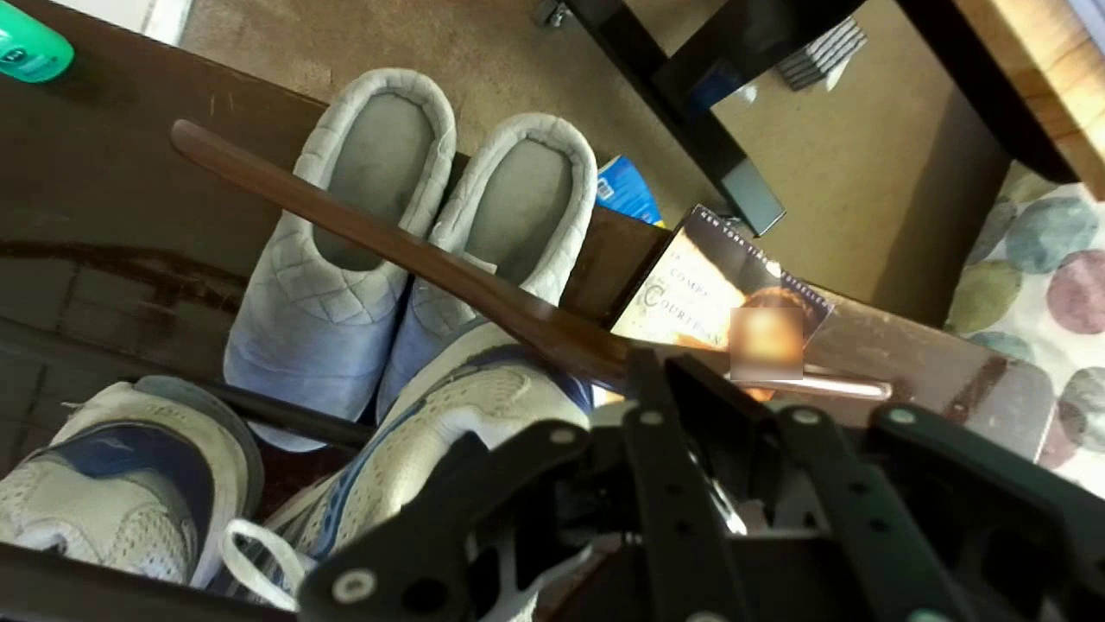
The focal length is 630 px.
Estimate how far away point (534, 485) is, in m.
0.106
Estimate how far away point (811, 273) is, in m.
1.360
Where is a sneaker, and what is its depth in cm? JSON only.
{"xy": [124, 498], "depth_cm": 21.9}
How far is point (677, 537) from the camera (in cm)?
8.6
